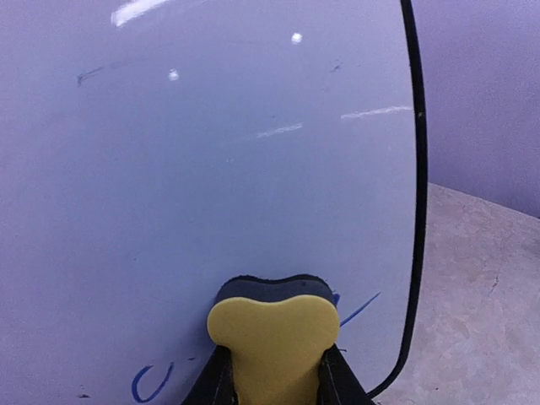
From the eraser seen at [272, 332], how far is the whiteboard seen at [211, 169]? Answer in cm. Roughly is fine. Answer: Roughly 5 centimeters
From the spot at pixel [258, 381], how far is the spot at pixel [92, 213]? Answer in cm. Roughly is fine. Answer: Roughly 7 centimeters
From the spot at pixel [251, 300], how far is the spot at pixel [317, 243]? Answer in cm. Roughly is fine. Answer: Roughly 3 centimeters
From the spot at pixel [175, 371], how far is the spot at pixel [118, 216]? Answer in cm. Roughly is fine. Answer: Roughly 6 centimeters
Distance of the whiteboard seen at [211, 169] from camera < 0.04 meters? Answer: No
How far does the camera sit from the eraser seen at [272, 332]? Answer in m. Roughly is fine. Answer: Roughly 0.08 meters
